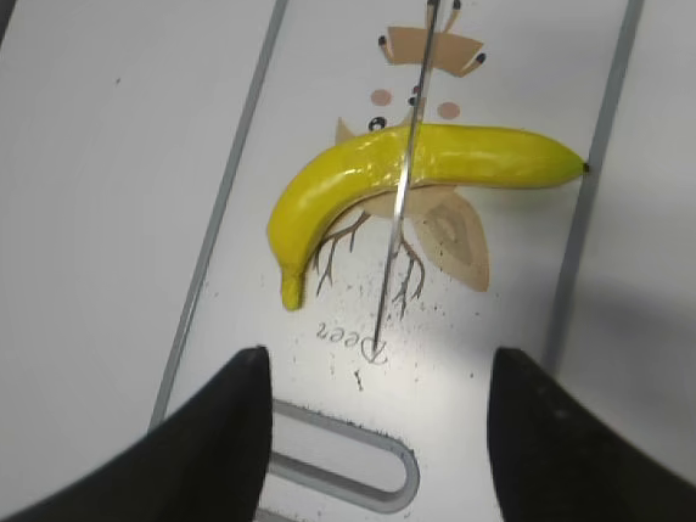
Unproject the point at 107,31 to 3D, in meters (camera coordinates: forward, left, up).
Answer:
(0.418, 0.167, 0.160)

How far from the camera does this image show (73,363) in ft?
1.33

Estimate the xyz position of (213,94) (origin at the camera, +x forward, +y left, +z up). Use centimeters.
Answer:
(39.5, 8.9, 11.0)

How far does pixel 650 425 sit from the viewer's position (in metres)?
0.32

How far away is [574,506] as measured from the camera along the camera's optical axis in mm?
78

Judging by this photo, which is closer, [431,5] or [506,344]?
[506,344]

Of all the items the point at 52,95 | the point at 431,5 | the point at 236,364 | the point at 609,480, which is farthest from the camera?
the point at 52,95

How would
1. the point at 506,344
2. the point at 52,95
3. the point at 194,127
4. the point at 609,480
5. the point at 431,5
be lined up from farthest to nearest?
the point at 52,95 > the point at 194,127 > the point at 431,5 > the point at 506,344 > the point at 609,480

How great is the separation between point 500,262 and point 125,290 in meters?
0.24

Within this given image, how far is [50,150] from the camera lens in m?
0.42

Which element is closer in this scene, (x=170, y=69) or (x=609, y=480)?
(x=609, y=480)

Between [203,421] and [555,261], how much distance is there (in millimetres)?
278

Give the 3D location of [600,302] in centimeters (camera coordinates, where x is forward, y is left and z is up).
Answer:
(32.9, -14.0, -2.3)

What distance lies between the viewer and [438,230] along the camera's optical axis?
346 mm

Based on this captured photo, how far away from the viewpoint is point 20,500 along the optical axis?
1.332 feet

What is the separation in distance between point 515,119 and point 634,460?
0.957 feet

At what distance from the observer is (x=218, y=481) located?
0.284ft

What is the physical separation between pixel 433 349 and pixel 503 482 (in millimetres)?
233

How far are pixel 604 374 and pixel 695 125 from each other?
0.14 meters

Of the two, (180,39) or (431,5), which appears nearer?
(431,5)

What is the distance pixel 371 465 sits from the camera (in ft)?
1.14

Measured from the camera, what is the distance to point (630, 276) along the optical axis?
326 millimetres

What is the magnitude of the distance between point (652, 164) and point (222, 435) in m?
0.31
